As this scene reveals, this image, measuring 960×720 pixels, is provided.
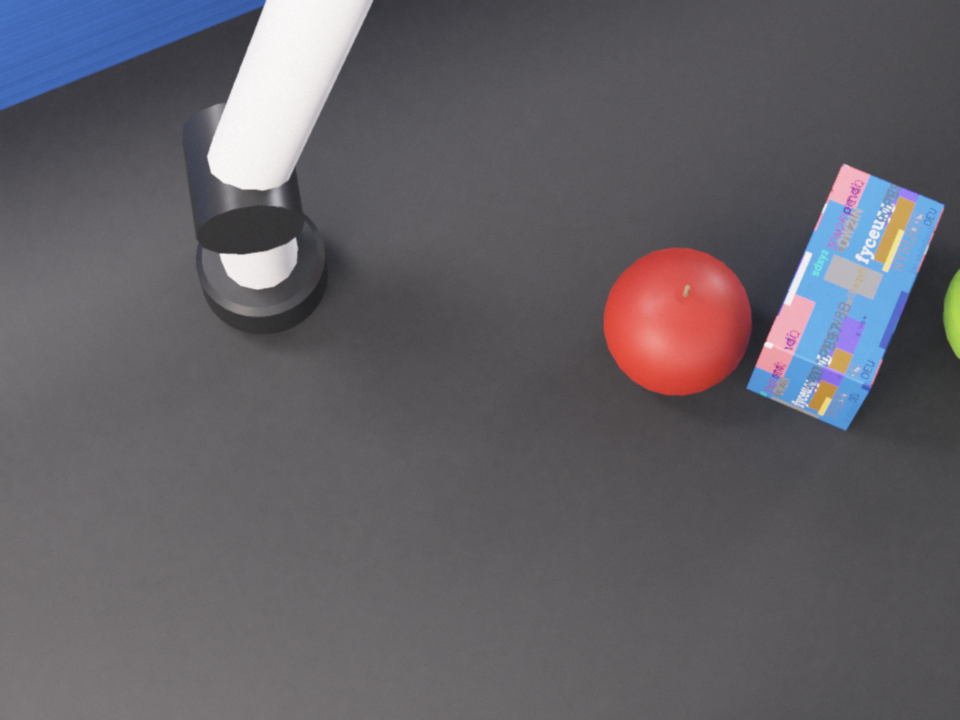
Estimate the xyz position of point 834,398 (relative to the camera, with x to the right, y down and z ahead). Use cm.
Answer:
(20.0, 2.2, 105.2)

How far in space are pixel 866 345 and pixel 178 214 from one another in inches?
16.41

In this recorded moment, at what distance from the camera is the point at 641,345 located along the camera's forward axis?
1035 mm

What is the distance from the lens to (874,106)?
1.164 metres

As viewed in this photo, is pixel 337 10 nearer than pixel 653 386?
Yes

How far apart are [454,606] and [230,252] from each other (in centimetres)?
23.3

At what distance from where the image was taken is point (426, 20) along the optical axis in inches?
46.54

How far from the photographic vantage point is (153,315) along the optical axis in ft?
3.627

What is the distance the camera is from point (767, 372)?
3.478ft

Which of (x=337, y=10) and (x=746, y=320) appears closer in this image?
(x=337, y=10)

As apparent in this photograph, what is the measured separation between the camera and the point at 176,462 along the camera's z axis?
1.072 meters

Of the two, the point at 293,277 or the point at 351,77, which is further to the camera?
the point at 351,77

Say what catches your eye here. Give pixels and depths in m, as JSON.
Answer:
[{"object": "box", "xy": [846, 297], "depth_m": 1.037}]

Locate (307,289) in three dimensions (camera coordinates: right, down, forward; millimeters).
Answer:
(-100, -41, 1077)

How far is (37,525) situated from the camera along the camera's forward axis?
3.469 feet

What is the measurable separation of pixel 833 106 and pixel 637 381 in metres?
0.238

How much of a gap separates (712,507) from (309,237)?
281mm

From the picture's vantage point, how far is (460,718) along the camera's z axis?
1021 millimetres
